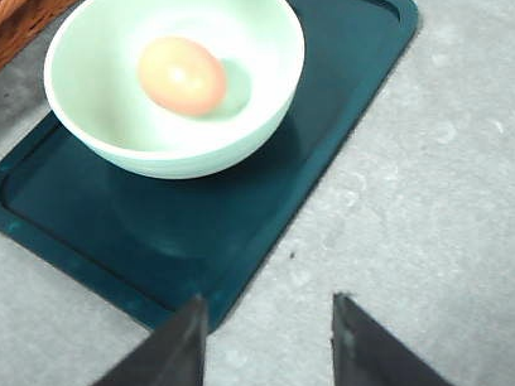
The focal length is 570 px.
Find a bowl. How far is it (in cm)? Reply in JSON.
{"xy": [229, 11], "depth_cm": 33.4}
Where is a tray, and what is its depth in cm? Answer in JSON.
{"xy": [148, 242], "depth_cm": 30.6}
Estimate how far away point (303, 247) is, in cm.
30.3
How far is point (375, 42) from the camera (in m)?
0.369
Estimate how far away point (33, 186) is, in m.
0.329
